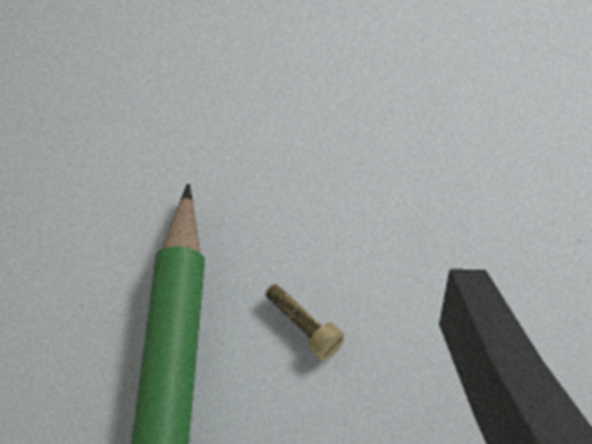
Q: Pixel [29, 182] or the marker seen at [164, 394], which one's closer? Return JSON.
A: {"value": "marker seen at [164, 394]"}
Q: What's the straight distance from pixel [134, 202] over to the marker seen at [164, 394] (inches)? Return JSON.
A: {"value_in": 4}
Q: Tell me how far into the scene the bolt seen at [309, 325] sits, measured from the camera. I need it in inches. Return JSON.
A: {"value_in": 10}
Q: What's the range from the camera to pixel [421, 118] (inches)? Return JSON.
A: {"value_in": 11}
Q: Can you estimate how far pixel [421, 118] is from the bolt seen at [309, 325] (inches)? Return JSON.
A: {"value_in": 4}
